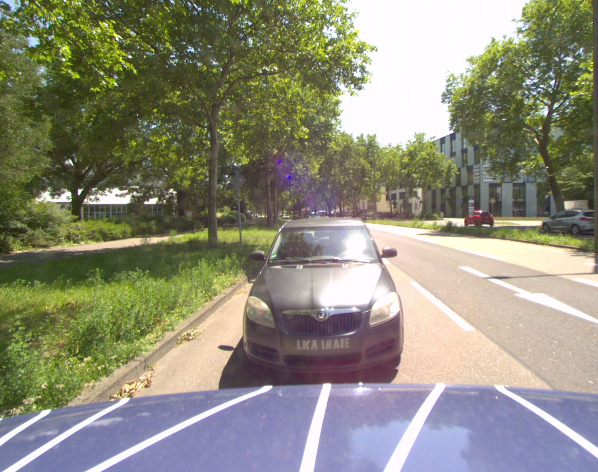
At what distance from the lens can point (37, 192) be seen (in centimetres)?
2581

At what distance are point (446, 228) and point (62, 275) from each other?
2259 centimetres

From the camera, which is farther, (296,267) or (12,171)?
(12,171)

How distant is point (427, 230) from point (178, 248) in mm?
18799

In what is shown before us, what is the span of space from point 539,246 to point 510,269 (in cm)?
623

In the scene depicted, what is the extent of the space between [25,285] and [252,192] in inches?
1790

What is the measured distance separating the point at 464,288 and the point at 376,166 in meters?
49.9

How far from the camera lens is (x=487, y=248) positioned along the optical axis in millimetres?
13346

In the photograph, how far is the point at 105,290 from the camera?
6974mm

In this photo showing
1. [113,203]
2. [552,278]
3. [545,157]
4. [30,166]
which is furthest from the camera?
[113,203]

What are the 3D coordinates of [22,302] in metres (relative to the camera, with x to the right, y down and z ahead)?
(-4.60, 1.09, 6.19)

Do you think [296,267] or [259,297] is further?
[296,267]

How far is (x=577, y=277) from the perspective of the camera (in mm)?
7519

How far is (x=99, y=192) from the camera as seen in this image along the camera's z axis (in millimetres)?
33603

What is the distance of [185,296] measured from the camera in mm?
6297

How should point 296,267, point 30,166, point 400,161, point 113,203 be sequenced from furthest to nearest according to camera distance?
point 400,161
point 113,203
point 30,166
point 296,267

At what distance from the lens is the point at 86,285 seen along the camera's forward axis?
7476 mm

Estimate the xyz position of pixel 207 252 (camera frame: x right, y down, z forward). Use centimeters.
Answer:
(-336, 60, 1320)

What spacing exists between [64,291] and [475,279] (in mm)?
8772

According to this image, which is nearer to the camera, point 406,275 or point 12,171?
point 406,275

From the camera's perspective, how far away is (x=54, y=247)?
1602 cm

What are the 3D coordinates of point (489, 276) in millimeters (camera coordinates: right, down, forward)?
(4759, 992, 7989)

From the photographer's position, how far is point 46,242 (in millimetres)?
15811
